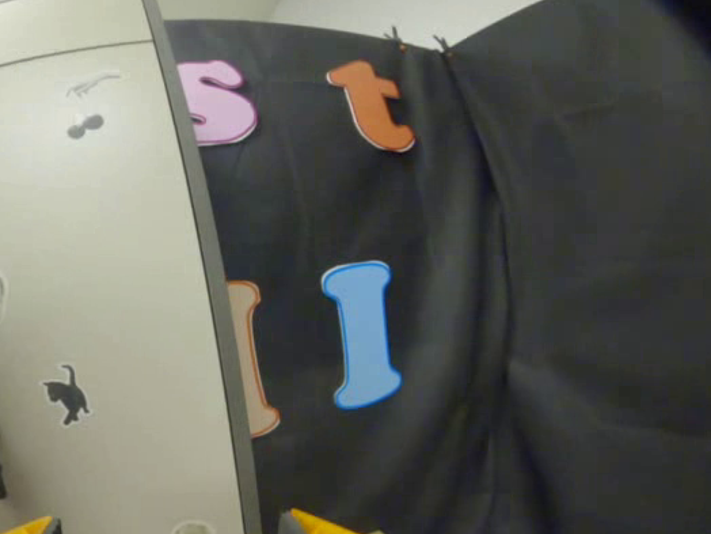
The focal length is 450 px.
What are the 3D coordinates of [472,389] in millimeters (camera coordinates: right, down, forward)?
(278, 280, 914)

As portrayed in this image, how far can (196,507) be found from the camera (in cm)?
32.2

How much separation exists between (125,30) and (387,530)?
3.656ft

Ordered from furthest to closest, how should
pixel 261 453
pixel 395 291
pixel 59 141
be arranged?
pixel 395 291, pixel 261 453, pixel 59 141

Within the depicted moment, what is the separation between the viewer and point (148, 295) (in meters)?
0.333

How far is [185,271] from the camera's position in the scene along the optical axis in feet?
1.158

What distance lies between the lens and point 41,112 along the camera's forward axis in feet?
1.032

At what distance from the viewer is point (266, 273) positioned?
2.436ft

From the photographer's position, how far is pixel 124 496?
291 millimetres

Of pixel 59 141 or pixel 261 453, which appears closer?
pixel 59 141

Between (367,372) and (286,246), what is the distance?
0.307m

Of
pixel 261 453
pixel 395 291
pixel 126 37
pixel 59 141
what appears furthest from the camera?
pixel 395 291

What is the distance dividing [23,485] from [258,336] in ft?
1.629

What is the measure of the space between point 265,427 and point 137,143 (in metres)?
0.585

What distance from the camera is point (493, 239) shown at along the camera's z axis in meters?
0.959

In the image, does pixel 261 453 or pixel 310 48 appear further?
pixel 310 48

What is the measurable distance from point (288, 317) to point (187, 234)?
1.369ft

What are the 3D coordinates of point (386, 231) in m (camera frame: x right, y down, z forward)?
(0.064, -0.078, 0.864)

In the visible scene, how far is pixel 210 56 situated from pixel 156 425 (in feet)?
2.624

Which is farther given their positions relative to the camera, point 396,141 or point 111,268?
point 396,141

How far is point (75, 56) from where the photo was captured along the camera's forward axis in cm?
34.2

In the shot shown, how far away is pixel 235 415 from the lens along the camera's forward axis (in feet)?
1.171

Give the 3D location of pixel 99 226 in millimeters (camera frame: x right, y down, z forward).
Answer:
(-212, -47, 322)
